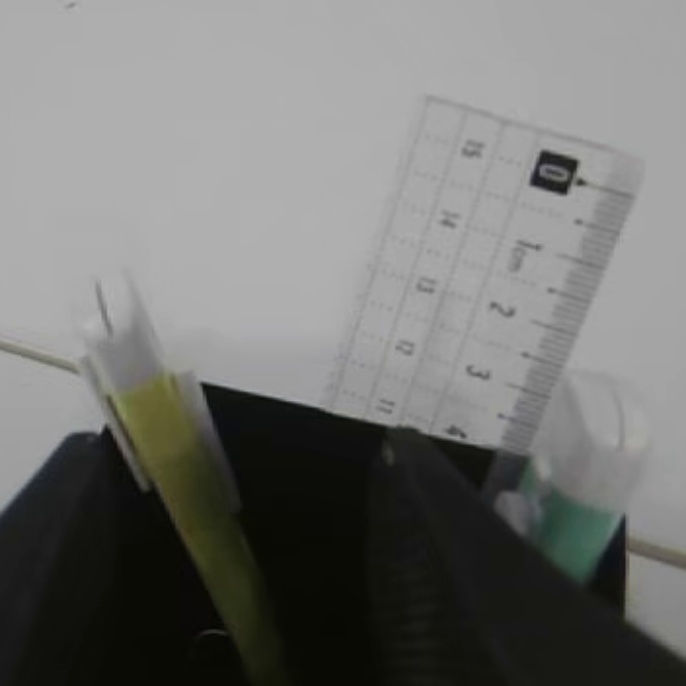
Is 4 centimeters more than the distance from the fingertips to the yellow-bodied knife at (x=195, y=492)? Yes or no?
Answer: Yes.
